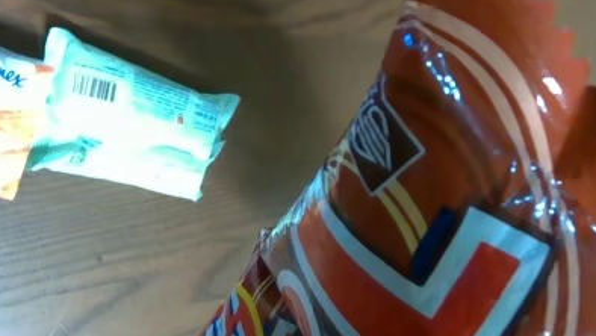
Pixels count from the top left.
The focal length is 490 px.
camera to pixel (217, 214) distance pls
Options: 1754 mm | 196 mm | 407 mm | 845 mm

407 mm

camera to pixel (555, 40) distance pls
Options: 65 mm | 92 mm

65 mm

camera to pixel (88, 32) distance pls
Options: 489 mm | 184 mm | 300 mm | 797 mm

300 mm

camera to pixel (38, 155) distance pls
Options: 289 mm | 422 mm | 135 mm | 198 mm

289 mm

